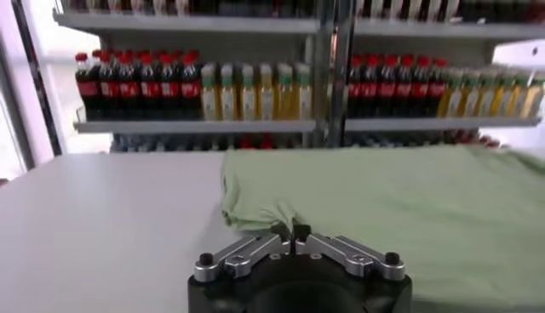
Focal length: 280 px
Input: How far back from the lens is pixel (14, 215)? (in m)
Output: 0.350
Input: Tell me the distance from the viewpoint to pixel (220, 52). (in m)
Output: 1.316
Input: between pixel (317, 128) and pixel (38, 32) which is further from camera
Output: pixel (38, 32)
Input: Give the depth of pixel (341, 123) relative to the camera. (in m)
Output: 1.016
